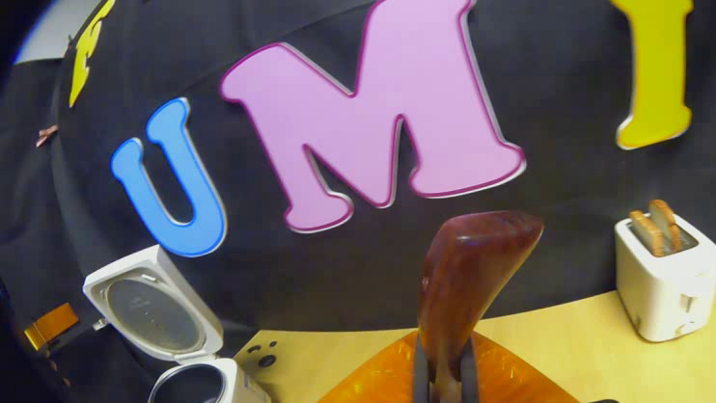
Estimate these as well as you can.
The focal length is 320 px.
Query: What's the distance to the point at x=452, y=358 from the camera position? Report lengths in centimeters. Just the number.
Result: 10.3
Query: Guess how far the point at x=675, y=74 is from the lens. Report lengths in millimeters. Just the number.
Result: 222
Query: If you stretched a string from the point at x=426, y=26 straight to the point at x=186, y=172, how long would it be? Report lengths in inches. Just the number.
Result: 18.3
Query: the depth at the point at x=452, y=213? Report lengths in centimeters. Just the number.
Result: 42.7
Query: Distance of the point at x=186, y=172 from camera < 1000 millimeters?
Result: Yes.
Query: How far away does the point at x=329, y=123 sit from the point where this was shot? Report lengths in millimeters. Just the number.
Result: 390
